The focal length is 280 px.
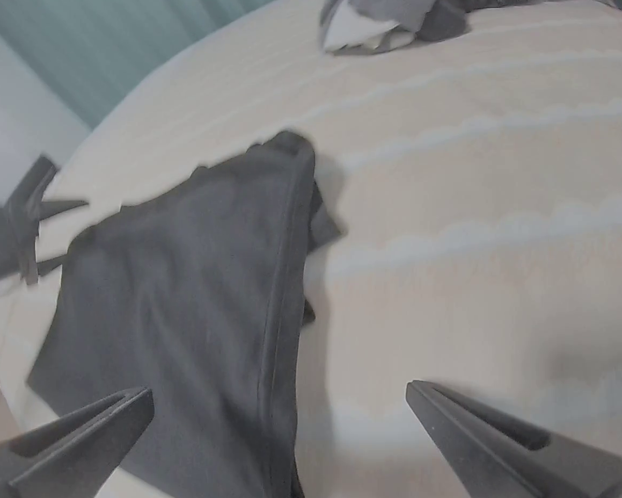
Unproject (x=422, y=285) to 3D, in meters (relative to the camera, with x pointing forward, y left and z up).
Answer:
(0.125, -0.051, -0.017)

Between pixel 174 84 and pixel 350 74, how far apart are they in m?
0.602

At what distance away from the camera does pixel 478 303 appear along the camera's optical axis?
0.362 ft

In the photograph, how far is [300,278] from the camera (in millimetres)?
138

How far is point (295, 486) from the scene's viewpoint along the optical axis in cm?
9.3

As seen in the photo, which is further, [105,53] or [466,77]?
[105,53]

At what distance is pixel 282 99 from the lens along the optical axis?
278 mm

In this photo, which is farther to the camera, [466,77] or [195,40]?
[195,40]

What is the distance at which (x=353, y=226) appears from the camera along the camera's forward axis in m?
0.157

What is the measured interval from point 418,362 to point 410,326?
1.6 cm

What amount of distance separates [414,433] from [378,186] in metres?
0.128

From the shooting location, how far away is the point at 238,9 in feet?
3.865

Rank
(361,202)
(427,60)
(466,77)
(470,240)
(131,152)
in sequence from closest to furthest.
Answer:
(470,240)
(361,202)
(466,77)
(427,60)
(131,152)

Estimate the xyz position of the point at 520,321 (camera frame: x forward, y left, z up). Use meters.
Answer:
(0.100, -0.087, -0.029)

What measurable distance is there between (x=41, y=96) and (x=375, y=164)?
291.0cm

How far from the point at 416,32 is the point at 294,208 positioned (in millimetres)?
235

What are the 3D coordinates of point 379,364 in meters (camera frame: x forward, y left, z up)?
(0.114, -0.030, -0.049)

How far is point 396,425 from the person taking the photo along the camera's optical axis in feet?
0.323

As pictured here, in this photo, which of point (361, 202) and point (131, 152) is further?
point (131, 152)

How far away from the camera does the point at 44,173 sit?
5.379 feet

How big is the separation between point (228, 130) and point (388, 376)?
0.286 metres

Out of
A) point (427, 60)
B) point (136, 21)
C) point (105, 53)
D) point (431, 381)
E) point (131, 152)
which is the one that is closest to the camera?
point (431, 381)

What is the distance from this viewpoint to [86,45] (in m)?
1.283
